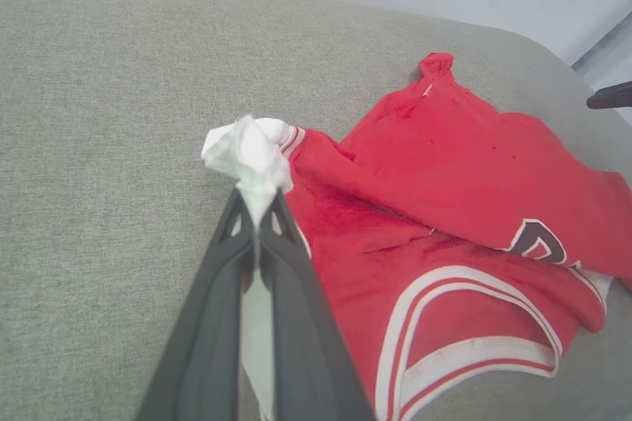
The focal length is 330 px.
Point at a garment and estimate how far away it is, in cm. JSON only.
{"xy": [475, 236], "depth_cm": 22.1}
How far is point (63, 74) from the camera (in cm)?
24.8
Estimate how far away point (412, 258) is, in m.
0.221
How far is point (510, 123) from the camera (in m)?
0.340
